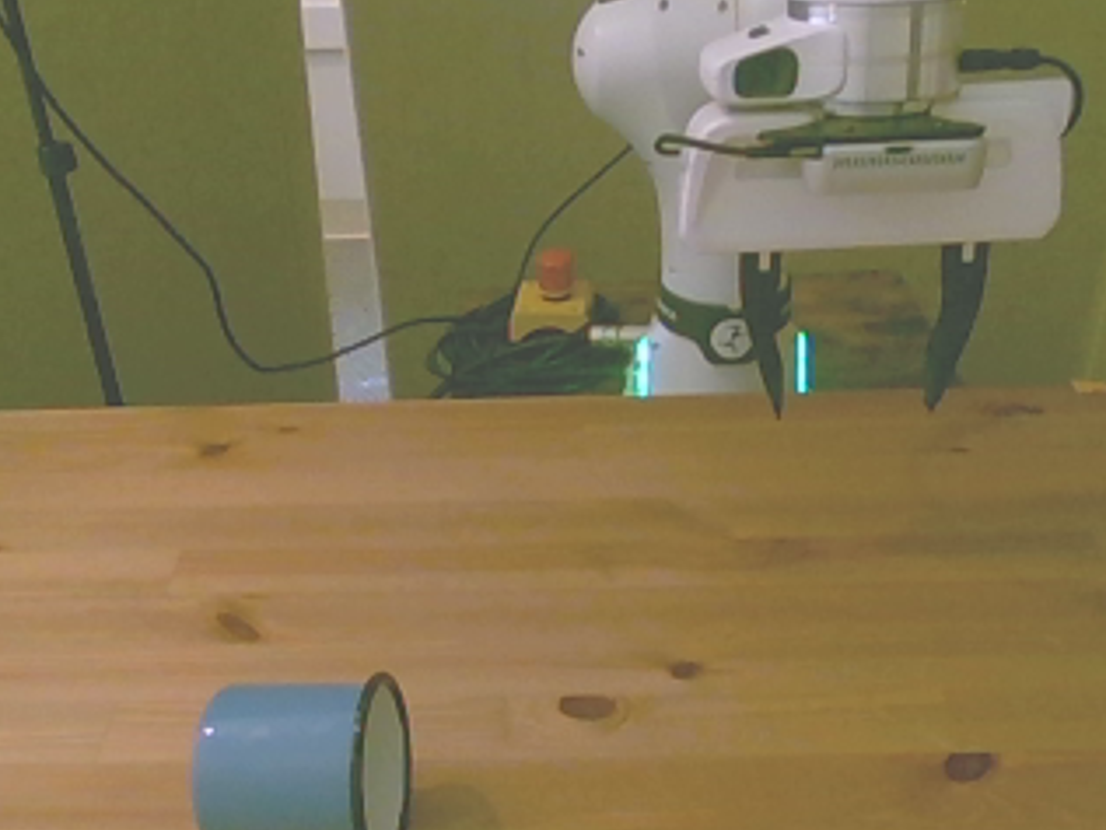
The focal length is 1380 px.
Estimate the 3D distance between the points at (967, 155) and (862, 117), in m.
0.064
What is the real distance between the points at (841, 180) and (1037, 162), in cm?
9.8
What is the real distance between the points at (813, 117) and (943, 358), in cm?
15.8
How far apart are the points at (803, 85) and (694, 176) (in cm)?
6.9
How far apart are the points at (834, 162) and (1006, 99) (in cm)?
8.7
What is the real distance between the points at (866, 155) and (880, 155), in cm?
0.7
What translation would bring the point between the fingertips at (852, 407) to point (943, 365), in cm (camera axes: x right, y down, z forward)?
4.4, -2.1, -2.4
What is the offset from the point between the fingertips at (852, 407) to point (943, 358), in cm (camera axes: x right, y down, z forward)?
4.4, -2.5, -2.6
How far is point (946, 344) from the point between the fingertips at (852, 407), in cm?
6.2
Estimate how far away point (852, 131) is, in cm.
68.5
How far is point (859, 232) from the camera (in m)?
0.717
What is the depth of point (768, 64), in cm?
66.7
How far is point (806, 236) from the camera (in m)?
0.719
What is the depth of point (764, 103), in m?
0.676
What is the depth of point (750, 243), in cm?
72.2
